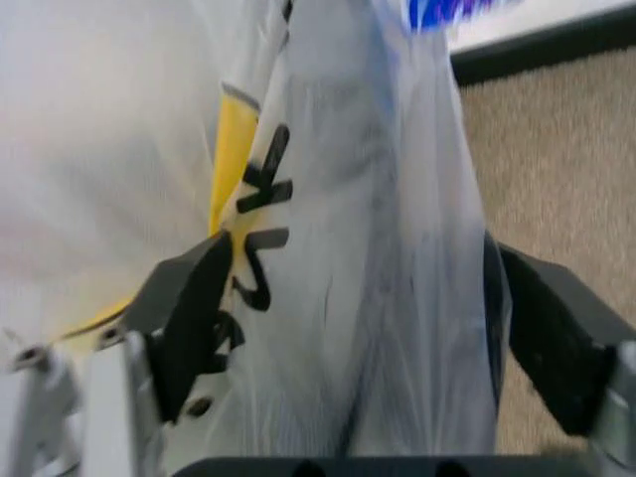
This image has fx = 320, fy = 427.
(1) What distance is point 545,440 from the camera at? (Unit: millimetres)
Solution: Roughly 325 mm from the viewpoint.
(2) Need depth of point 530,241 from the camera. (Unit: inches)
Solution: Estimated at 14.9 in.
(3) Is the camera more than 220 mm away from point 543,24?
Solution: Yes
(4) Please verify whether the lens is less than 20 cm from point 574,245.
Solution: No
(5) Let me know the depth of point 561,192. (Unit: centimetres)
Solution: About 38.1 cm from the camera.
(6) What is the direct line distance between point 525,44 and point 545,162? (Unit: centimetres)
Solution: Estimated: 11.1 cm.
